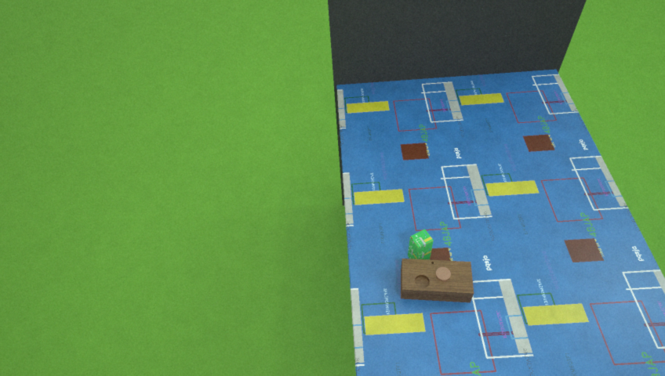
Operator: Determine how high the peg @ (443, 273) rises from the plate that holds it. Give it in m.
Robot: 0.007
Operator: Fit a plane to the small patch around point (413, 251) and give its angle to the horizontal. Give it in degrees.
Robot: 90
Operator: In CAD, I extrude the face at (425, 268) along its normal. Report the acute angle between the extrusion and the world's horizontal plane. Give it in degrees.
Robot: 90
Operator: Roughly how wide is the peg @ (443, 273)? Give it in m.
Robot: 0.034
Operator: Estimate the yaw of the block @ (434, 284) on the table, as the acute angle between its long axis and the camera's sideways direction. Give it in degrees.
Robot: 5
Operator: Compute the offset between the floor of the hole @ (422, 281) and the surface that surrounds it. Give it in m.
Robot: 0.011
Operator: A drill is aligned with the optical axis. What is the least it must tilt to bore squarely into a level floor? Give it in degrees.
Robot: 38
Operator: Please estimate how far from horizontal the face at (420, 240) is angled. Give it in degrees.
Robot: 1
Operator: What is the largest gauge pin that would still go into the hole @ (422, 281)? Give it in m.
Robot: 0.034
